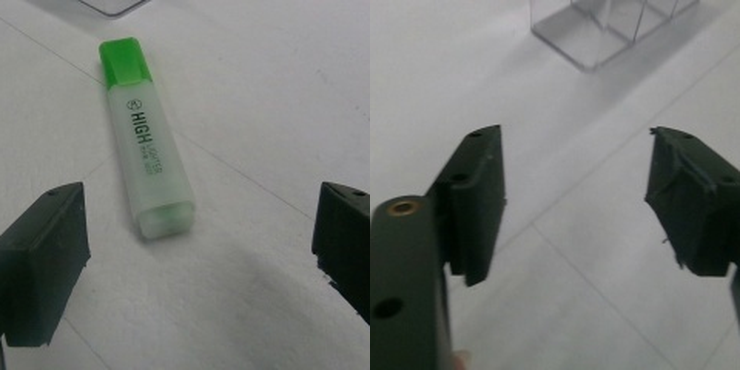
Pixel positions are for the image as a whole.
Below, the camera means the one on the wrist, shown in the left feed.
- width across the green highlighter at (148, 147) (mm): 27
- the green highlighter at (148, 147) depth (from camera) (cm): 14
